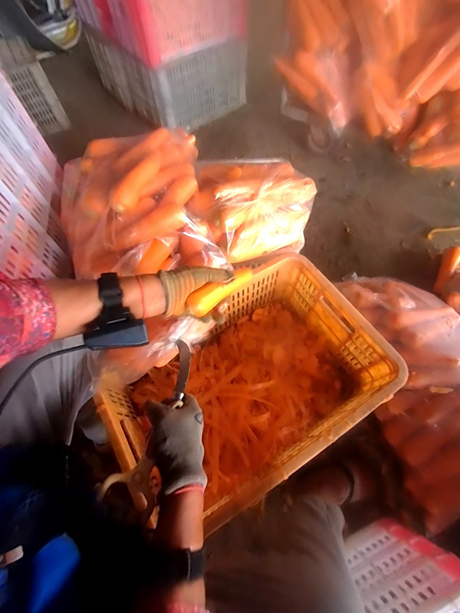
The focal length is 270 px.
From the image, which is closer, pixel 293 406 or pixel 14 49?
pixel 293 406

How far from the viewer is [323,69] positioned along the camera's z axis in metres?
0.86

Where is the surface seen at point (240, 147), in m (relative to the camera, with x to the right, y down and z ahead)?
(0.052, -0.810, 1.382)

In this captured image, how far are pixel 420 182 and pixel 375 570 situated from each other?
4.299 ft

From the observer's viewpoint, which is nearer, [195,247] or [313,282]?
[195,247]

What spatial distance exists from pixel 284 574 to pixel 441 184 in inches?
56.08

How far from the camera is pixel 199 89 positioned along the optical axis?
127.2 centimetres

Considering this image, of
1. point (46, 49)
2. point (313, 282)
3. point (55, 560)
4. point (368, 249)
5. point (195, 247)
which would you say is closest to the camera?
point (55, 560)

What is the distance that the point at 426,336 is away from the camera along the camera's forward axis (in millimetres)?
631

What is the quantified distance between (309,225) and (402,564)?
0.98 m

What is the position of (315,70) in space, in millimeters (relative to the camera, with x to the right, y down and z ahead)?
(270, -751, 865)

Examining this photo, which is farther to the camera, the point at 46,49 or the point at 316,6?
the point at 46,49

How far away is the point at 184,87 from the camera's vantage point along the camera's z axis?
48.37 inches

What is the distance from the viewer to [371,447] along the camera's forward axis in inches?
28.99

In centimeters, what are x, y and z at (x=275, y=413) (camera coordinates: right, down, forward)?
(10.1, 23.8, 60.7)

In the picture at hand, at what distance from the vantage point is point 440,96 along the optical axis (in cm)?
77.5

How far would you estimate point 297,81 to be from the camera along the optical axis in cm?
91.6

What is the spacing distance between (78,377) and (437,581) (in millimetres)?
644

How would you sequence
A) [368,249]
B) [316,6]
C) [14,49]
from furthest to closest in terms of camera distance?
[14,49]
[368,249]
[316,6]

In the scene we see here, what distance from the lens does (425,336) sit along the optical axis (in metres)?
0.63

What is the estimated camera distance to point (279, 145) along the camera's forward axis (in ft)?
4.24

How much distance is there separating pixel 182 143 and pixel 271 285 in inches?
15.34

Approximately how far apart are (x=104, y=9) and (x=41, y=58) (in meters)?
0.62
